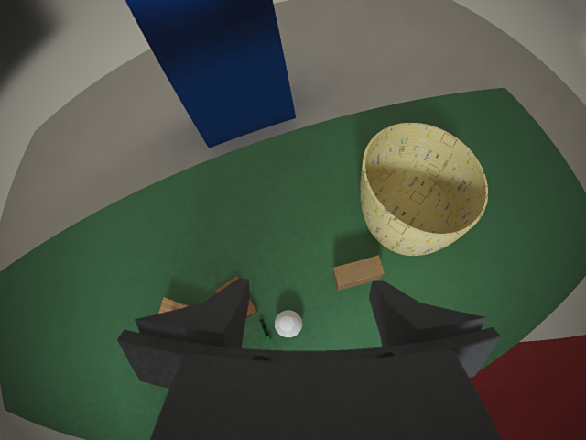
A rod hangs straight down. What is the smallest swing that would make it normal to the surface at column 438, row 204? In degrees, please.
0

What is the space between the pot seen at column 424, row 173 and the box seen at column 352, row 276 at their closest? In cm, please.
2.5

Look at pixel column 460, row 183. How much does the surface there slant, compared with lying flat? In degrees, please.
85

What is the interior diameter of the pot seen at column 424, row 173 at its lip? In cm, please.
18.1

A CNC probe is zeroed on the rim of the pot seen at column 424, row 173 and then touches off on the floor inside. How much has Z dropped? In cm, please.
11.0

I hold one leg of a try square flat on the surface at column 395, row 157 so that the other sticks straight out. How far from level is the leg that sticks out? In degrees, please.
8

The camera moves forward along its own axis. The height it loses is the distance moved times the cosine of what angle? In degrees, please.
26

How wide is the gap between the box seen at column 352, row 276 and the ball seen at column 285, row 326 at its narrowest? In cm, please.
6.7

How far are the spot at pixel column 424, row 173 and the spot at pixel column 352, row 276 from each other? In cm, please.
24.7

